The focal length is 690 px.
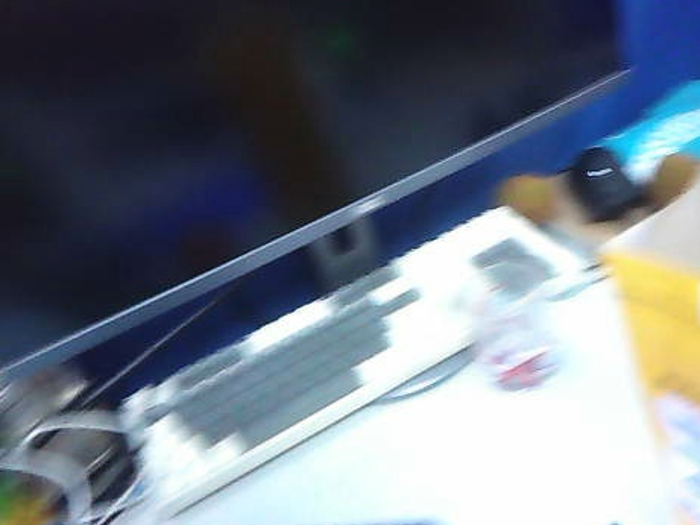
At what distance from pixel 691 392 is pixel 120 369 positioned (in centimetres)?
46.2

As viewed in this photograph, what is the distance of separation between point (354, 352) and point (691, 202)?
39.2cm

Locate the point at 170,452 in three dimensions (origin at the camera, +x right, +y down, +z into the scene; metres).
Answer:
(-0.152, 0.163, 0.604)

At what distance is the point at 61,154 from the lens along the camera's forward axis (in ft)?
1.549

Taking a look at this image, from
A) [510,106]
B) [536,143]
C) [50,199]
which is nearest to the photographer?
[50,199]

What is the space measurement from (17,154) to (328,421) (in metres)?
0.322

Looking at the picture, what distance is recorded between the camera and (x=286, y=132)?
0.534 metres

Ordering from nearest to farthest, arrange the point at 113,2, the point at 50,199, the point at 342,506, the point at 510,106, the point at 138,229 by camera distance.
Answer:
1. the point at 113,2
2. the point at 50,199
3. the point at 138,229
4. the point at 342,506
5. the point at 510,106

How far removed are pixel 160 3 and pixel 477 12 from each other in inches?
10.07

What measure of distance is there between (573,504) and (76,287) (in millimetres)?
390

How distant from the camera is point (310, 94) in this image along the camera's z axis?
0.531m

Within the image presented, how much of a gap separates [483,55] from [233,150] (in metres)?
0.232

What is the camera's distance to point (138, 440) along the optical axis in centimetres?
62.4

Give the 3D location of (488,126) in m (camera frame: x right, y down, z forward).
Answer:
(0.125, -0.124, 0.617)

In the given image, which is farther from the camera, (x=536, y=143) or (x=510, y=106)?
(x=536, y=143)

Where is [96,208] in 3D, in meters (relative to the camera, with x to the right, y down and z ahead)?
(-0.176, -0.038, 0.496)

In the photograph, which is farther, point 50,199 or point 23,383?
point 23,383

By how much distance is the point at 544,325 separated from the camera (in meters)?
0.652

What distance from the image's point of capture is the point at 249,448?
59.0cm

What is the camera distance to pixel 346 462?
0.589m

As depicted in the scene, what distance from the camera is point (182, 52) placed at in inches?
18.80

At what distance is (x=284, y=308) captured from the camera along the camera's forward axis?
773mm

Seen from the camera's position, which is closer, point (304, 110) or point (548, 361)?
point (304, 110)
